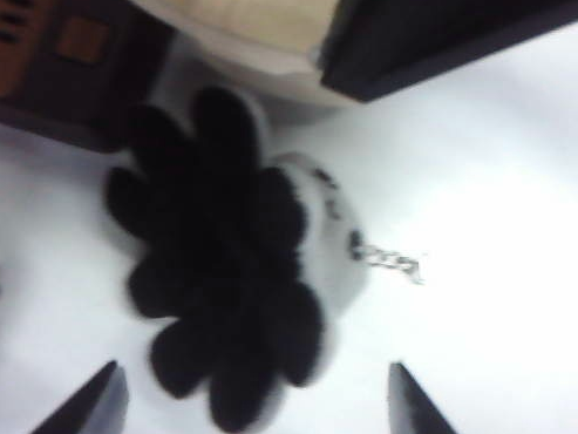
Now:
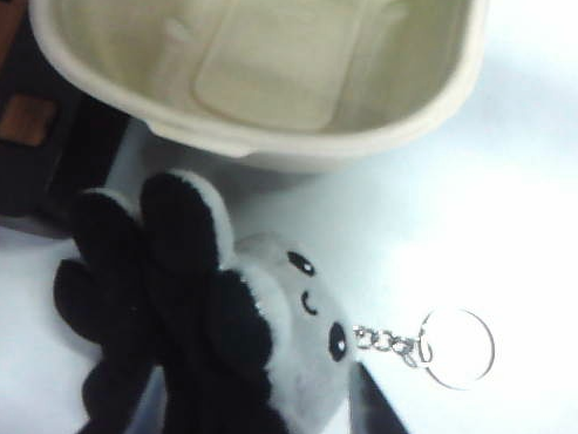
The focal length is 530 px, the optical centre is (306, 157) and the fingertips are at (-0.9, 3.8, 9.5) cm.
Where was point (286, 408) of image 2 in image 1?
[318, 285]
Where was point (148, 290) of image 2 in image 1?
[193, 187]
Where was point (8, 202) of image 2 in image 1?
[67, 112]
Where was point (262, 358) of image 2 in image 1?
[297, 238]
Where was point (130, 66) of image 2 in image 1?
out of view
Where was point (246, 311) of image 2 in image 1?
[284, 196]
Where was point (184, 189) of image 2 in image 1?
[232, 98]
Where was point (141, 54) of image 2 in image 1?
out of view
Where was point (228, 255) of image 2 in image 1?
[267, 158]
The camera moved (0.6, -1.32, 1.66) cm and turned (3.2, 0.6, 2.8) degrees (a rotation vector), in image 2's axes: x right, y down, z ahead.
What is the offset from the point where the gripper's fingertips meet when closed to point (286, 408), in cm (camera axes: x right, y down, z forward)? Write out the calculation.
Same point in image 1: (318, 285)
Lens distortion: small
Without the rotation = (318, 285) rotated by (-3.2, -0.6, -2.8) degrees = (320, 316)
Parallax in y = 316 - 408 = -92 px
Pixels from centre = 316 - 157 = 159 px
Depth = (focal length * move down - pixels from centre * move ahead) / parallax = (530 * (-1.32) - 159 * 1.66) / (-92) = (-699.6 - 263.94) / (-92) = -963.54 / (-92) = 10.5 cm
Right of the camera = (x - centre x) * depth / focal length = (286 - 306) * 10.5 / 530 = -0.4 cm
Down from the camera = (y - centre y) * depth / focal length = (408 - 157) * 10.5 / 530 = 5.0 cm
From the fingertips = (right, down, depth) - fingertips = (-0.4, 5.0, 10.5) - (-0.9, 3.8, 9.5) = (0.5, 1.2, 1.0) cm
Is that point where the fingertips would close? maybe
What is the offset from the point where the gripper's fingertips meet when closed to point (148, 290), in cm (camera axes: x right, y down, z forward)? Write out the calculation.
Same point in image 1: (193, 187)
Lens distortion: small
Without the rotation = (193, 187) rotated by (-3.2, -0.6, -2.8) degrees = (189, 223)
Parallax in y = 223 - 290 = -67 px
Pixels from centre = 223 - 157 = 66 px
Depth = (focal length * move down - pixels from centre * move ahead) / parallax = (530 * (-1.32) - 66 * 1.66) / (-67) = (-699.6 - 109.56) / (-67) = -809.16 / (-67) = 12.1 cm
Right of the camera = (x - centre x) * depth / focal length = (148 - 306) * 12.1 / 530 = -3.6 cm
Down from the camera = (y - centre y) * depth / focal length = (290 - 157) * 12.1 / 530 = 3.0 cm
From the fingertips = (right, down, depth) - fingertips = (-3.6, 3.0, 12.1) - (-0.9, 3.8, 9.5) = (-2.7, -0.8, 2.6) cm
Is that point where the fingertips would close? no
